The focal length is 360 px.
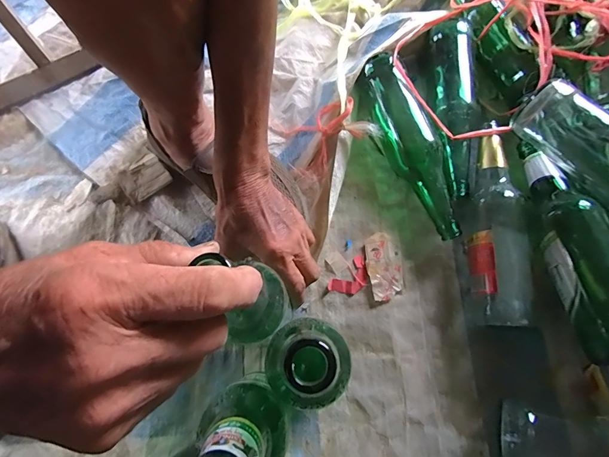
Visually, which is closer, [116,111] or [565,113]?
[565,113]

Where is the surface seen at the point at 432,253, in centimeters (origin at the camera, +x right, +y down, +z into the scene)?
(16.7, 3.2, 46.4)

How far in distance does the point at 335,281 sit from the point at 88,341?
33.6 cm

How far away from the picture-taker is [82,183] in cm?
50.0

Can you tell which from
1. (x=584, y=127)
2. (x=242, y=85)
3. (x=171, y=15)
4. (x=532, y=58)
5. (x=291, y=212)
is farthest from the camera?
(x=532, y=58)

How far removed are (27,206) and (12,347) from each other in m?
0.46

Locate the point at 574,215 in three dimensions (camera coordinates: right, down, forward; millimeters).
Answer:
(292, -15, 386)

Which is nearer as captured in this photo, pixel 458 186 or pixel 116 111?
pixel 458 186

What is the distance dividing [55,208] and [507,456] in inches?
24.56

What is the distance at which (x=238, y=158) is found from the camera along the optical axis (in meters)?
0.34

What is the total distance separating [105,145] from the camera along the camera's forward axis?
516 mm

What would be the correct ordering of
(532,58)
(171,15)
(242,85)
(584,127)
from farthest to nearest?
(532,58) > (584,127) > (242,85) > (171,15)

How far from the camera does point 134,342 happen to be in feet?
0.48

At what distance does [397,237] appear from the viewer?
467 mm

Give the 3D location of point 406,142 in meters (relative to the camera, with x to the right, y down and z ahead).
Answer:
(0.141, -0.118, 0.492)

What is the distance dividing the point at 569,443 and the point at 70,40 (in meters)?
0.89

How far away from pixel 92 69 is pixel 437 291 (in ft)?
2.04

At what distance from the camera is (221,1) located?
0.27 metres

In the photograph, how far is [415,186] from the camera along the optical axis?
0.48 m

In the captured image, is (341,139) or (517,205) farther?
(341,139)

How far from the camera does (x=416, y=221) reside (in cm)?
47.8

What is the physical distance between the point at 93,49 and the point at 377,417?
443mm

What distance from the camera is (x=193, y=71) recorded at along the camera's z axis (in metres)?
0.32
